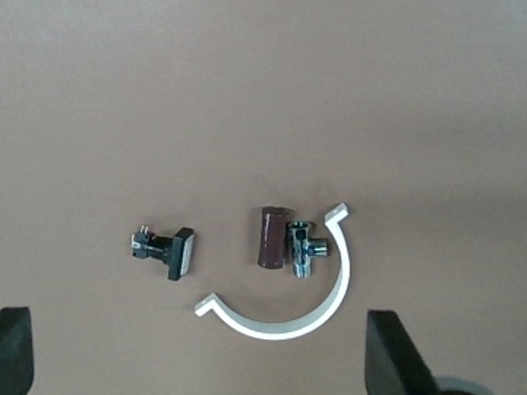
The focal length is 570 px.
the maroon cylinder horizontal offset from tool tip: Right by 2.0 inches.
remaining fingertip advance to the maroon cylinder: 16.7 inches.
